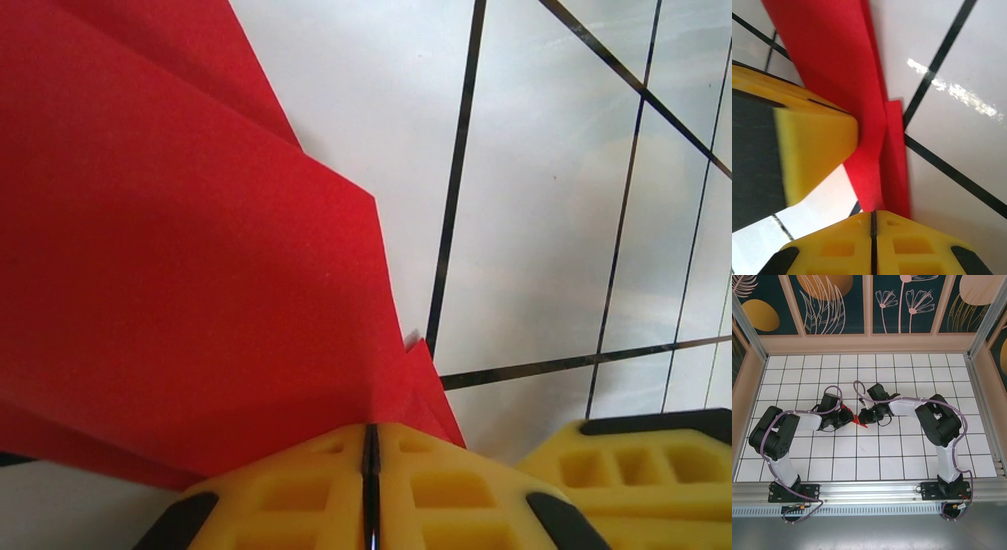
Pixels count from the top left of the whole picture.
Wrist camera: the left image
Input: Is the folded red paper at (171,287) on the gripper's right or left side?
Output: Left.
